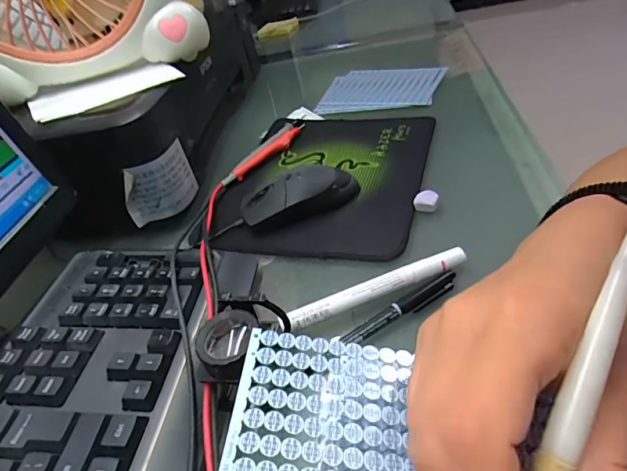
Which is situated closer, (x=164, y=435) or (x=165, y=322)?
(x=164, y=435)

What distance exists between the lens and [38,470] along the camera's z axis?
0.23 m

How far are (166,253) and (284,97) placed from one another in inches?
32.95

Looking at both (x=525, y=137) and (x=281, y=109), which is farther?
(x=281, y=109)

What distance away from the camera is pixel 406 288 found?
0.31m

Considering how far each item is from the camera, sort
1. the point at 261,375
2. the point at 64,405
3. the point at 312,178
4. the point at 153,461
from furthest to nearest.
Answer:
the point at 312,178 → the point at 64,405 → the point at 153,461 → the point at 261,375

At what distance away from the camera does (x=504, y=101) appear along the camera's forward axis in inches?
19.18

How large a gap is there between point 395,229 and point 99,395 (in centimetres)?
24.6

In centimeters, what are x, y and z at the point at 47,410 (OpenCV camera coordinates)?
(-15.6, 10.3, 25.6)

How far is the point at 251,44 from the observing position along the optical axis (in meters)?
0.74

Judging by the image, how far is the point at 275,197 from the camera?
0.40 m

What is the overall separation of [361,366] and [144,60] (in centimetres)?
40.6

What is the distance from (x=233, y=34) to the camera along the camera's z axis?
67.5 cm

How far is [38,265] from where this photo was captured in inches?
18.66

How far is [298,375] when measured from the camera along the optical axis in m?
0.20

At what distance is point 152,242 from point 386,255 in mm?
249

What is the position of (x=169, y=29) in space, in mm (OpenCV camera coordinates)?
(-144, -206, 436)

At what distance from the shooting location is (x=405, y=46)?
28.97 inches

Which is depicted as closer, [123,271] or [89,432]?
[89,432]

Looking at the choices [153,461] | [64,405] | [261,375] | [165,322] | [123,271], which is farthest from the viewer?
[123,271]

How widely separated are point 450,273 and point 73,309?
0.27 metres

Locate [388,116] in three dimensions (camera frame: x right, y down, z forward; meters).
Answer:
(0.092, -0.147, 0.538)

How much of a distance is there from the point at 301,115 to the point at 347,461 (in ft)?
1.55
